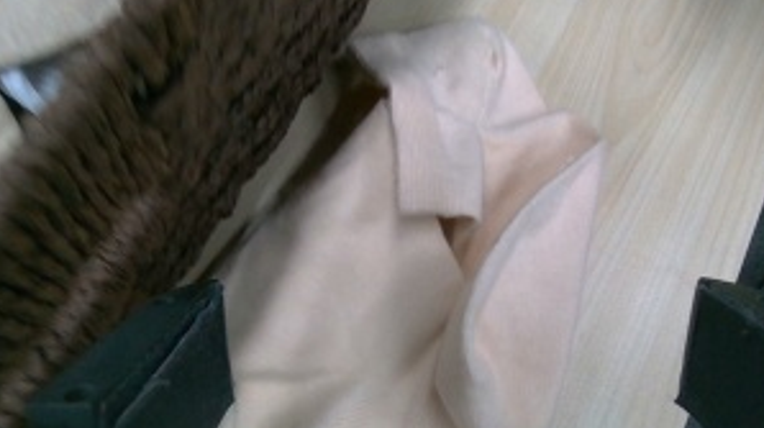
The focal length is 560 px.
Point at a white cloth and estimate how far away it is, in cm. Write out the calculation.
Position in the image: (403, 283)
Endpoints: (234, 259), (576, 312)
Span in pixels = √((576 − 234)² + (312 − 259)²) = 346 px
Actual span ≈ 11.2 cm
Distance = focal length × actual span / span in pixels = 560 × 11.2 / 346 = 18.1 cm
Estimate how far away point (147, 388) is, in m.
0.07
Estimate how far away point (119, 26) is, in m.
0.07
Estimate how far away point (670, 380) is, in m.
0.20
